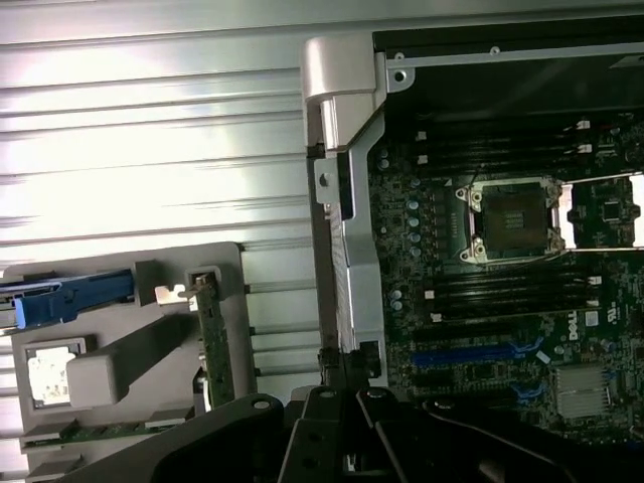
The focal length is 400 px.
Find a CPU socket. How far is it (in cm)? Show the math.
Location: (513, 215)
Opposite edges: (466, 223), (557, 217)
Apparent size = √((557 − 466)² + (223 − 217)²) = 91 px
Actual size ≈ 8.2 cm
Depth = focal length × actual size ÷ apparent size = 400 × 8.2 ÷ 91 = 36.0 cm
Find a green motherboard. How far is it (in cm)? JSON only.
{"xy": [515, 314], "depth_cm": 35.3}
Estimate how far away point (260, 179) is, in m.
0.367
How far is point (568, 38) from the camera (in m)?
0.203
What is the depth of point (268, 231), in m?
0.369
